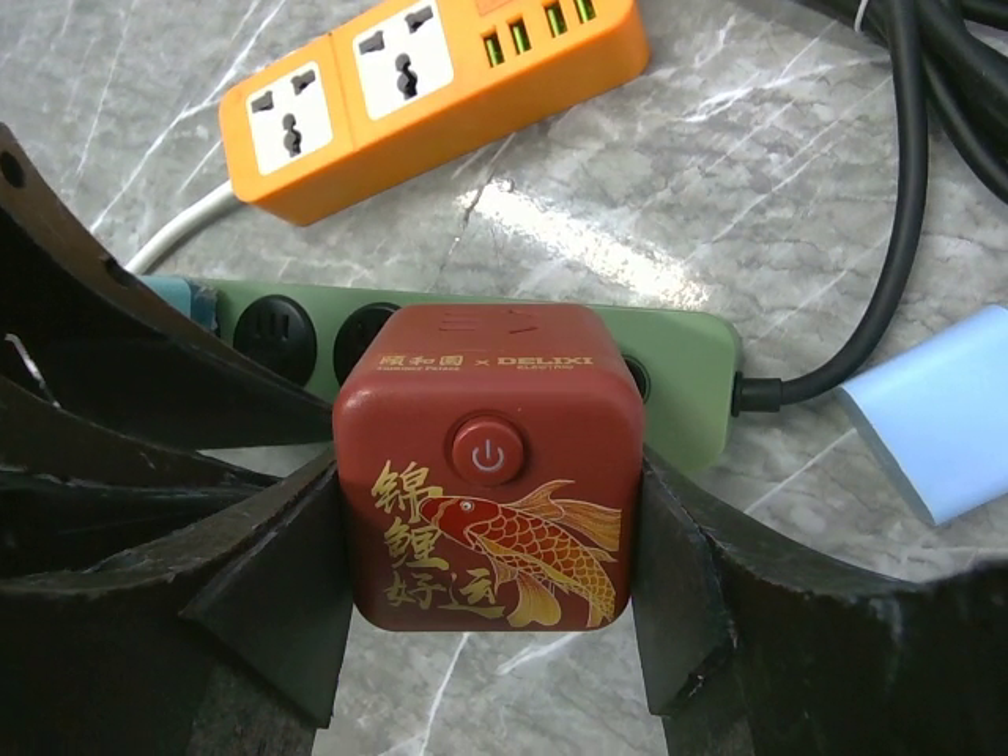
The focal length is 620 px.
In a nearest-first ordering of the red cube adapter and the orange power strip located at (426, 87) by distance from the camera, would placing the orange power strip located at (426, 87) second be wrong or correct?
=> Correct.
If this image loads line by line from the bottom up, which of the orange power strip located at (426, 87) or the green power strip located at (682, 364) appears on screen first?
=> The green power strip.
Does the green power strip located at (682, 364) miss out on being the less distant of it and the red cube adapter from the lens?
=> Yes.
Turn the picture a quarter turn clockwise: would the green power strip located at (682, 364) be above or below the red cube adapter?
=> Below.
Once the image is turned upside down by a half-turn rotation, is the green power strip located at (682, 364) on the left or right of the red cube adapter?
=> Left.
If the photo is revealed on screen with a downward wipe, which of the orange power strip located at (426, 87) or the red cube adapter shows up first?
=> The orange power strip.
